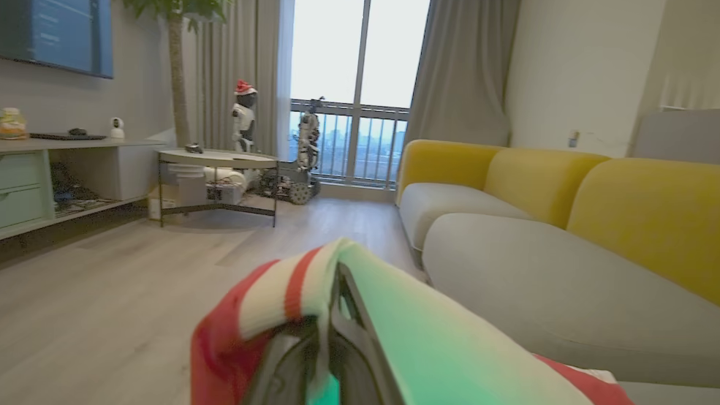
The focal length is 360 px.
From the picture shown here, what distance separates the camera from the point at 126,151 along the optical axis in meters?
1.984

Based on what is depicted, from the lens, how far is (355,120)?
3960 mm

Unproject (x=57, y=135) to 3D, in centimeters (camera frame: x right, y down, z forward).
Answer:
(-164.3, -36.8, 182.3)

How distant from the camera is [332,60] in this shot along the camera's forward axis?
3898 mm

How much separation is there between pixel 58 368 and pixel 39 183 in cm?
97.9

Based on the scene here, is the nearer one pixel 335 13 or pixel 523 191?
pixel 523 191

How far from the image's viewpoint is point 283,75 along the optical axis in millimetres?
3648

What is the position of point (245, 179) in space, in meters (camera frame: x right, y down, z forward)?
(-1.054, -0.207, 3.278)

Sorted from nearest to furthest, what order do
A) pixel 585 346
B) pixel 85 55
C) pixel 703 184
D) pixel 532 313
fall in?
pixel 585 346, pixel 532 313, pixel 703 184, pixel 85 55

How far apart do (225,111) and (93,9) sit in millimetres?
1560

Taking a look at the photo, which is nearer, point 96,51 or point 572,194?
point 572,194

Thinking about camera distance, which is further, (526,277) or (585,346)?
(526,277)

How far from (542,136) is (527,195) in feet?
2.849

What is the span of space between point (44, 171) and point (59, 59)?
0.799 metres

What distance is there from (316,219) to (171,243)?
113.5 cm

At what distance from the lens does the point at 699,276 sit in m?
1.040

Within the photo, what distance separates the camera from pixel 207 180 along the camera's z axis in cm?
257.3

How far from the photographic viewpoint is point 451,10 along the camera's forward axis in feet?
11.621

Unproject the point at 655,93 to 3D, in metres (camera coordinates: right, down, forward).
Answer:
(1.366, -0.503, 1.840)

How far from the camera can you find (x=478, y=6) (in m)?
3.449

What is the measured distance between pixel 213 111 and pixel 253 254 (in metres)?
2.274

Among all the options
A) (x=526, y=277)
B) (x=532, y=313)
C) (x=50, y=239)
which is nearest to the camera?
(x=532, y=313)

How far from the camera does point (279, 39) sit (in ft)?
11.762
